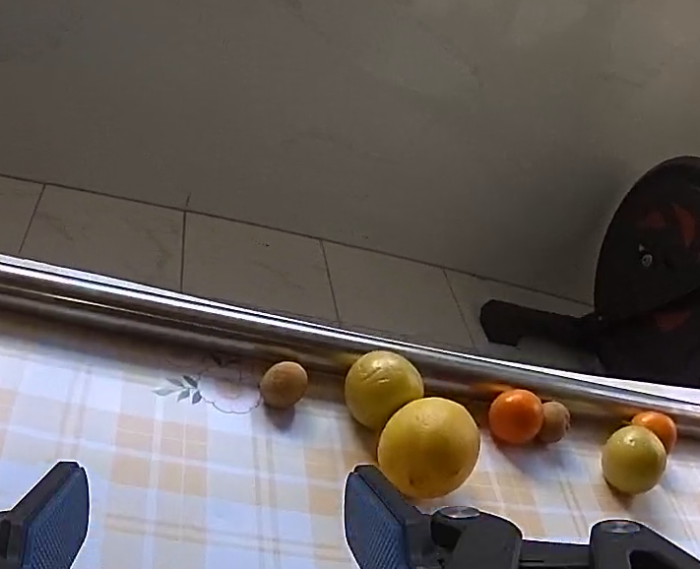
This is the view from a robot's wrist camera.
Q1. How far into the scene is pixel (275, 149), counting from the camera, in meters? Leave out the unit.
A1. 1.461

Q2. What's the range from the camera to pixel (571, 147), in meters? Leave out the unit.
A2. 1.556

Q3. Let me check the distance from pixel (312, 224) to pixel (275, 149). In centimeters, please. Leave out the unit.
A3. 19.8

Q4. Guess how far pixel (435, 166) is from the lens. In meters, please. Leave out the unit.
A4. 1.540

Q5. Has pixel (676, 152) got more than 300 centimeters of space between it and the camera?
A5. No

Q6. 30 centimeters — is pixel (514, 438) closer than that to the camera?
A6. No

